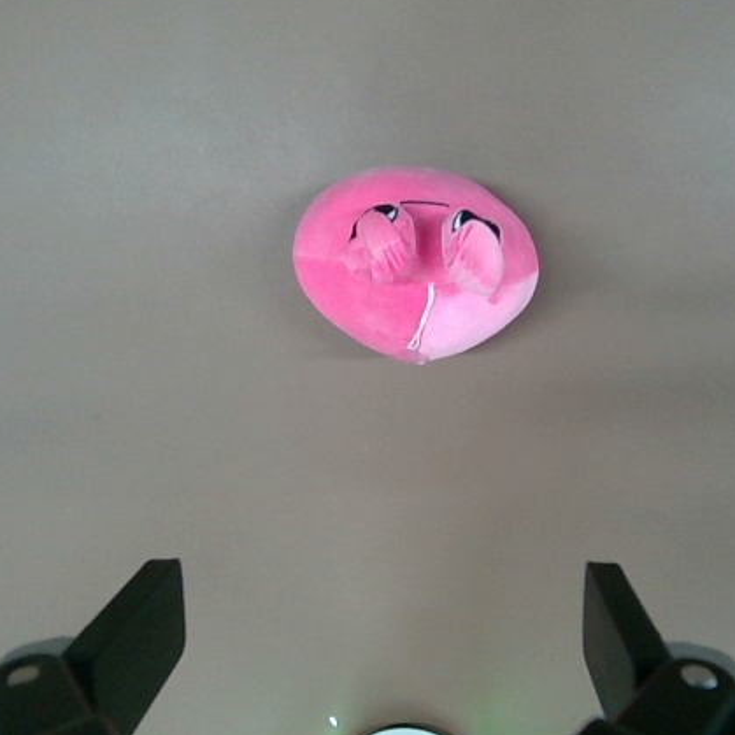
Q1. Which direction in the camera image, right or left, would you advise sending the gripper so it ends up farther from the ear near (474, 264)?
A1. left

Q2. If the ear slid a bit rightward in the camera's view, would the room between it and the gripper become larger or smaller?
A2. larger

